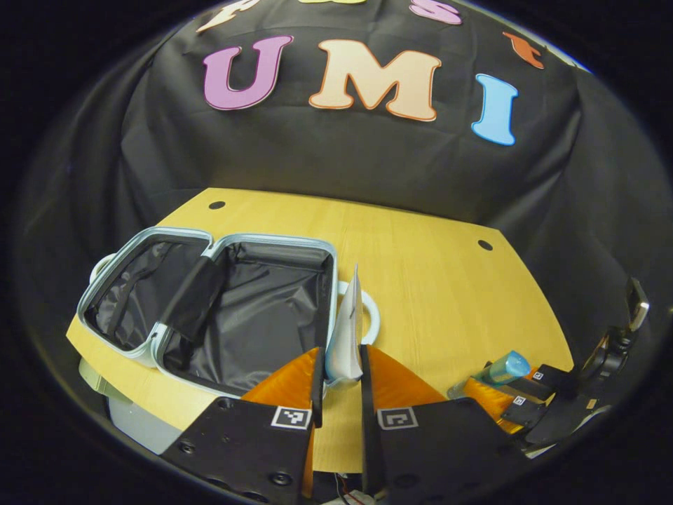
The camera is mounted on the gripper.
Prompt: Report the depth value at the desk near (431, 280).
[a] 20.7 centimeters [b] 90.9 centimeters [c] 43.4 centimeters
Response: c

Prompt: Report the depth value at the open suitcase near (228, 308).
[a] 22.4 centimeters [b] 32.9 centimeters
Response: b

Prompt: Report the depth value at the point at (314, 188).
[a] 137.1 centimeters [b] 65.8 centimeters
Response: b

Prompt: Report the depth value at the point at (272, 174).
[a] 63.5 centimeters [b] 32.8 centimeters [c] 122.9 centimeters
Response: a

